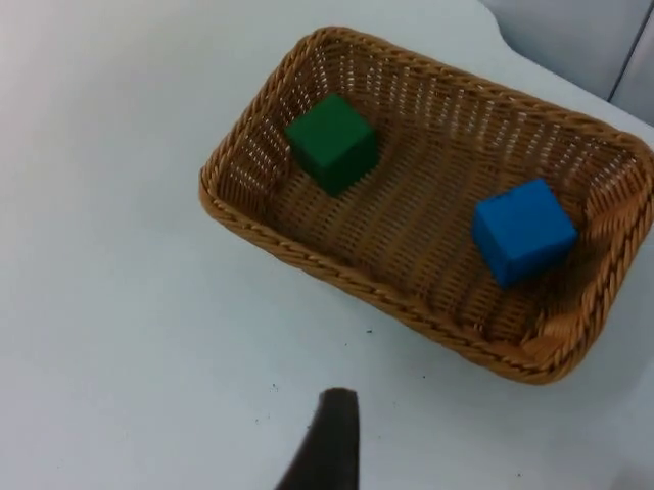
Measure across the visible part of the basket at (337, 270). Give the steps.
Actual span ≈ 29.5 cm
Edges: (257, 93), (625, 277)
Apparent span = √((625 − 257)² + (277 − 93)²) = 411 px
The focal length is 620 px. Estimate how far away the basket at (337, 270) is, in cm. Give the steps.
Distance = focal length × actual span / apparent span = 620 × 29.5 / 411 = 44.5 cm
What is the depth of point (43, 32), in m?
0.634
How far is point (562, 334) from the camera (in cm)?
40.3
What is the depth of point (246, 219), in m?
0.445
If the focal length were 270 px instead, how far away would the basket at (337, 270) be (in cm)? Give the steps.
Distance = focal length × actual span / apparent span = 270 × 29.5 / 411 = 19.4 cm
